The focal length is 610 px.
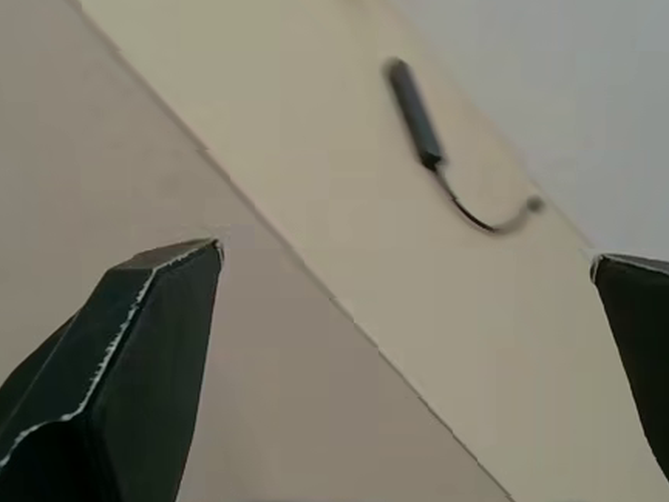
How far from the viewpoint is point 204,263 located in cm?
9.8

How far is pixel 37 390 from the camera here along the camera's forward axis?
0.062 metres

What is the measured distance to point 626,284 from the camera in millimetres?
92

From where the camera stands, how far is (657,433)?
0.082m

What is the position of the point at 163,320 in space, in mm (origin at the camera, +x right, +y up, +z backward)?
(-21, -8, -76)

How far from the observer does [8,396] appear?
6.2 centimetres

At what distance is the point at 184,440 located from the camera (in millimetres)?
85

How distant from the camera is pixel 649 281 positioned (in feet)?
0.278

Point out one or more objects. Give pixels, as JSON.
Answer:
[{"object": "cable hub", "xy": [419, 116]}]

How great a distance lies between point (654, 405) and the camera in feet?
0.271

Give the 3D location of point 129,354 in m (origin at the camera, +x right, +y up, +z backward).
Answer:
(-0.022, -0.011, -0.067)
